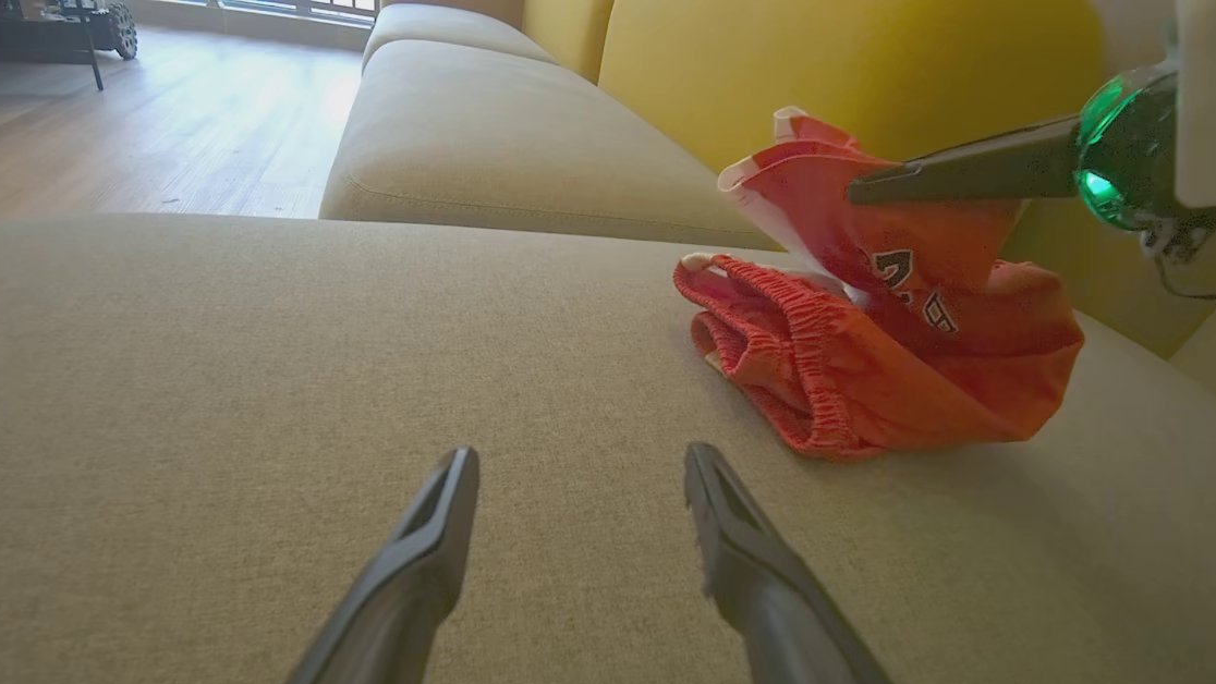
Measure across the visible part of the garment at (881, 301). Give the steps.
Actual size ≈ 12.2 cm
Edge pixels: (817, 458), (922, 204)
Size in the image = √((922 − 817)² + (458 − 204)²) = 275 px
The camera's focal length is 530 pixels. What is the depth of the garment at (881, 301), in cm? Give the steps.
Depth = focal length × actual size ÷ size in the image = 530 × 12.2 ÷ 275 = 23.5 cm
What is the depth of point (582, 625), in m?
0.175
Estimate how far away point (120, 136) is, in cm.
144.3
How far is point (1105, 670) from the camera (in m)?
0.206
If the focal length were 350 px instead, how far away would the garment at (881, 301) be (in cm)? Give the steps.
Depth = focal length × actual size ÷ size in the image = 350 × 12.2 ÷ 275 = 15.5 cm
